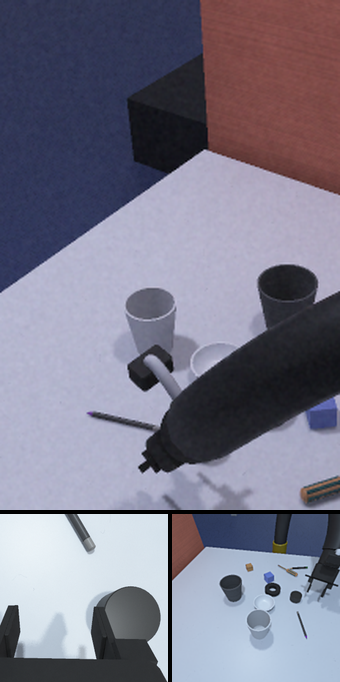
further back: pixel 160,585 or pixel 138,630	Pixel 160,585
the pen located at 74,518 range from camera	18.7 cm
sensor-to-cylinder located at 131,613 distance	16.5 cm
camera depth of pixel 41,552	18.3 cm
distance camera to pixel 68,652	17.6 cm
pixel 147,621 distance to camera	16.6 cm
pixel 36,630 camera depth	17.3 cm
